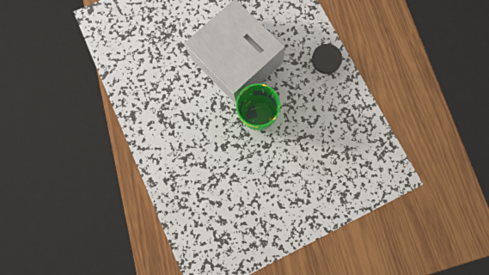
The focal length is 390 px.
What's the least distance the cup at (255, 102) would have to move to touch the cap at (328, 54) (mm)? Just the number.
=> 97
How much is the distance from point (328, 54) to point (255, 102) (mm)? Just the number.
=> 147
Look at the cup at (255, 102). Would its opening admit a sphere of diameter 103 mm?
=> No
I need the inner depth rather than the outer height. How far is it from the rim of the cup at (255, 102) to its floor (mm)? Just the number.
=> 70
